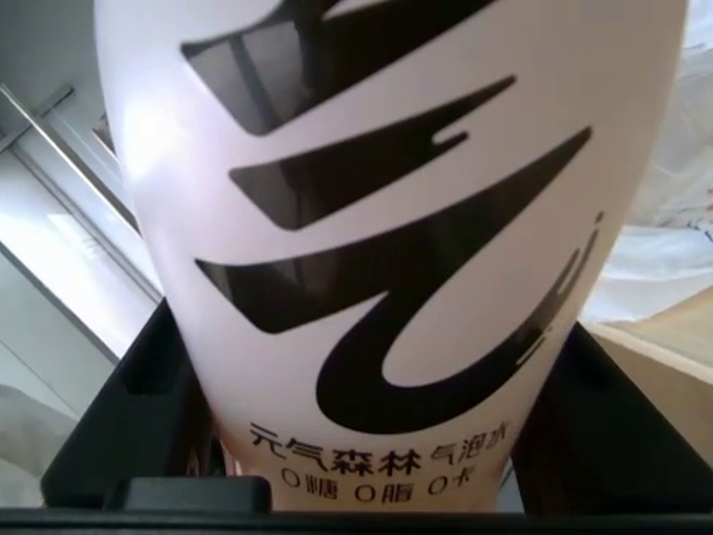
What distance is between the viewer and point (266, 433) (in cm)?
7.3

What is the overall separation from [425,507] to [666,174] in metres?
0.54

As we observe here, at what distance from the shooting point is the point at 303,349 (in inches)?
2.43

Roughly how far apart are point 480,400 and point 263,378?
3.1cm

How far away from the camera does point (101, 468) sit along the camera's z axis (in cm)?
6.2

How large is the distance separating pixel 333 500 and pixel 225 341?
0.04 meters

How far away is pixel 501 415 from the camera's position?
0.07m

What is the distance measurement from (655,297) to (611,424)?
1.161 ft

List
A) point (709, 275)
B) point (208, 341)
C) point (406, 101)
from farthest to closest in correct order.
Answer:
point (709, 275), point (208, 341), point (406, 101)

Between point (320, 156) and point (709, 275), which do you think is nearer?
point (320, 156)

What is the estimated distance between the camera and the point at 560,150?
0.05 m

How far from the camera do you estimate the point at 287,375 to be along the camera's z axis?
6.4 centimetres

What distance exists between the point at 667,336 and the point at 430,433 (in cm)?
35.7

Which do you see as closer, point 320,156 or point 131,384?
point 320,156

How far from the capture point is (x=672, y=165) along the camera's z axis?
516 millimetres

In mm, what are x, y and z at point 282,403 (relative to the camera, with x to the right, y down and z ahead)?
(-11, 19, 68)

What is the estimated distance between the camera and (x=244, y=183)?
5.1 cm

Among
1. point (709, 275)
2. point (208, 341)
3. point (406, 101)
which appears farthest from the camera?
point (709, 275)

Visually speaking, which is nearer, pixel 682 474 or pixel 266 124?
pixel 266 124

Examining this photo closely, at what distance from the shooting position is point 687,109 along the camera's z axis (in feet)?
1.73

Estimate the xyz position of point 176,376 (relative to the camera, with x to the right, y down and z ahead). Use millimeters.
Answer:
(-31, 19, 79)

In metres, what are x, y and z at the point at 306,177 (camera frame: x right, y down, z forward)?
(-0.005, -0.009, 0.050)

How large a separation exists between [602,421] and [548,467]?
0.49 inches
